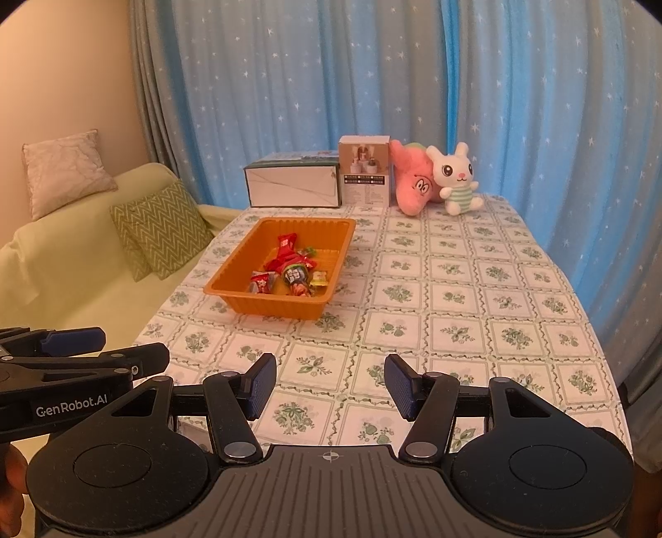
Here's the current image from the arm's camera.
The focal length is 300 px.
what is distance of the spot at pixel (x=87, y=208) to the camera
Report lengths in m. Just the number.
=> 1.030
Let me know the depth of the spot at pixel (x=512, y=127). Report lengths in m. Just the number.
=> 0.752
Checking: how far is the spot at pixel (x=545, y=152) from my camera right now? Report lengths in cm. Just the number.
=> 74.8
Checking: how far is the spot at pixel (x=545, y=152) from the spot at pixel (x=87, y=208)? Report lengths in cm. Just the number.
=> 179.4
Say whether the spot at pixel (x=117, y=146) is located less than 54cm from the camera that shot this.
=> No
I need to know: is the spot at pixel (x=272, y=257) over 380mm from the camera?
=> Yes
